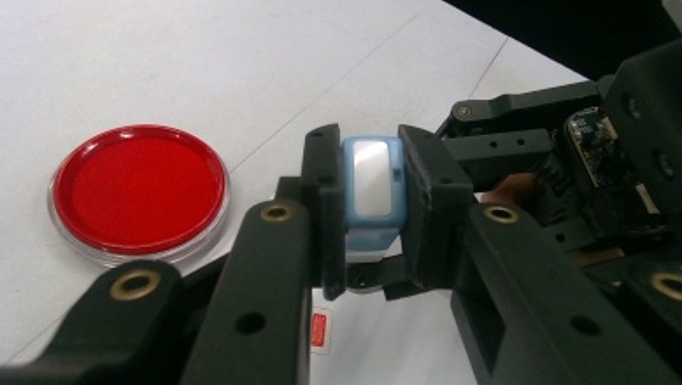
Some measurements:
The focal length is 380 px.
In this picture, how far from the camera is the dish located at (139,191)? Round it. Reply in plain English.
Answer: Seen from the camera, the dish located at (139,191) lies at a depth of 0.18 metres.
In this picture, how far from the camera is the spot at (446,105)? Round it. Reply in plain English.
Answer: Measured from the camera, the spot at (446,105) is 0.32 metres away.
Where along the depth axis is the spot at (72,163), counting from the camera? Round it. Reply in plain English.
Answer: In camera coordinates, the spot at (72,163) has a depth of 0.18 metres.
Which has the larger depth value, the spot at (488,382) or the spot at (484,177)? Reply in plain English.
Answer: Between the spot at (488,382) and the spot at (484,177), the more distant from the lens is the spot at (484,177).
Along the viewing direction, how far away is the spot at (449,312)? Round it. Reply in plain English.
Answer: The depth of the spot at (449,312) is 0.21 metres.
